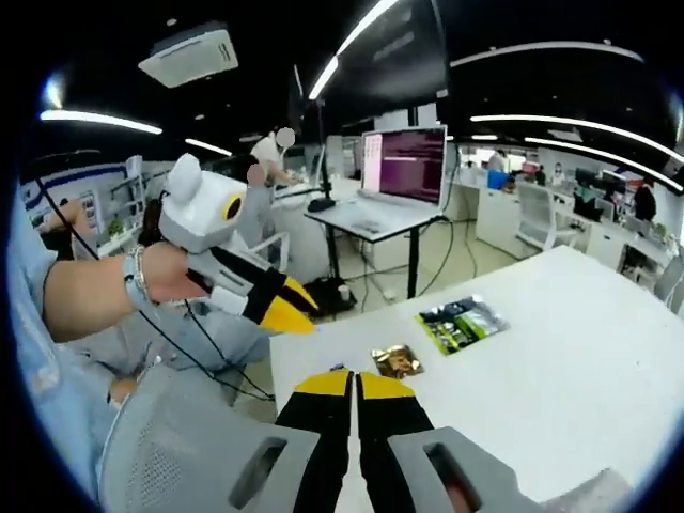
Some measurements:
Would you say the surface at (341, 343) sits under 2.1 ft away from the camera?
yes

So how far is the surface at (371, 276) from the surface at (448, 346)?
about 5.6 ft

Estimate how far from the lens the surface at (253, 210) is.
about 4.0 ft

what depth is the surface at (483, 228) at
about 8.4 ft

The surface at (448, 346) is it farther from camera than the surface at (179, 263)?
yes

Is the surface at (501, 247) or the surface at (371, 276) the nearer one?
the surface at (371, 276)

